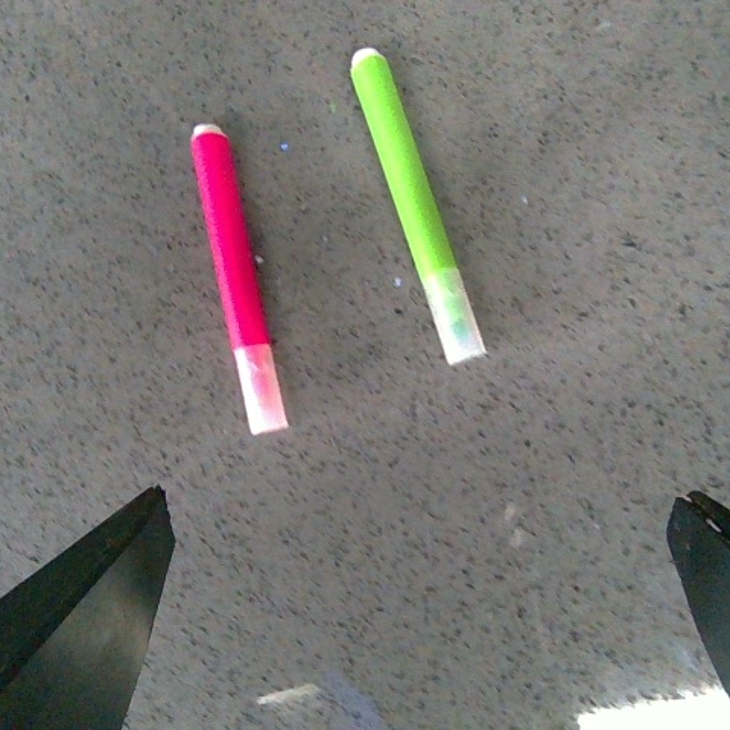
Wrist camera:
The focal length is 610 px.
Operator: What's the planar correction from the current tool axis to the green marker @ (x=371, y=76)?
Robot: Left 0.004 m and up 0.052 m
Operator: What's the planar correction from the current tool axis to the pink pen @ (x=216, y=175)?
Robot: Left 0.068 m and up 0.015 m
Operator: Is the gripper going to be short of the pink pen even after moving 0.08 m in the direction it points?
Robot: Yes
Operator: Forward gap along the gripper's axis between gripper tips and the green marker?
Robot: About 0.188 m
